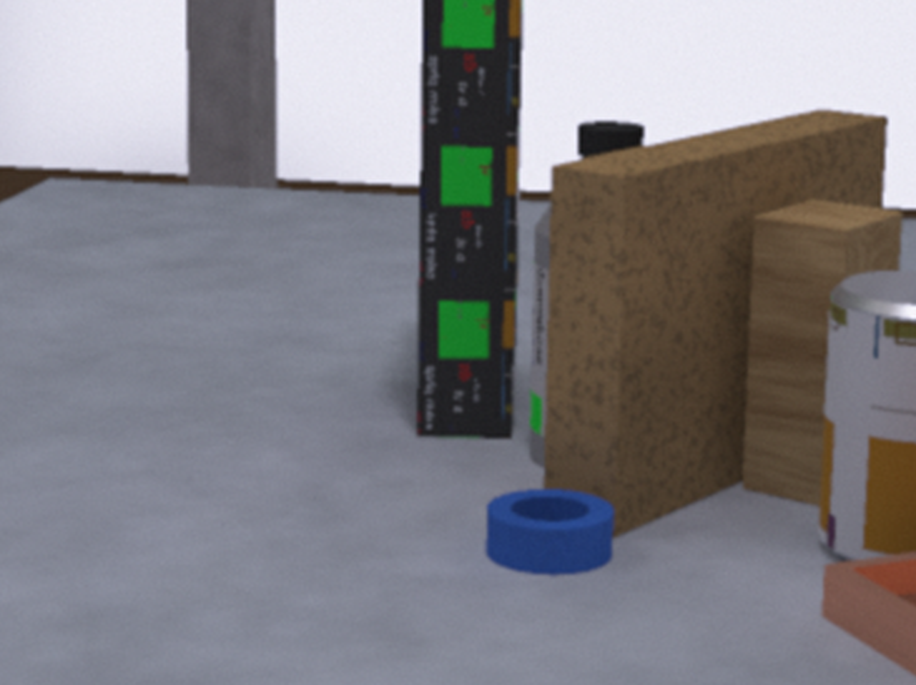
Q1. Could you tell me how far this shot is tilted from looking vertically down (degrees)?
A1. 76 deg

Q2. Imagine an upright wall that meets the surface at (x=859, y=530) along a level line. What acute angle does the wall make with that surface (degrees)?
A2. 0 deg

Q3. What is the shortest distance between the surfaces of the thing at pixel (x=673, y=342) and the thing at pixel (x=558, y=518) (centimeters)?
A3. 0.6 centimeters

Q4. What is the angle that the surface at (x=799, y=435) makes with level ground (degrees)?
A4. 90 deg

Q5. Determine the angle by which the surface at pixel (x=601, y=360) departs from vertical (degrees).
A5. 0 deg

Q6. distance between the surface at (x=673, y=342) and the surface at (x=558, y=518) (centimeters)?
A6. 8.9 centimeters

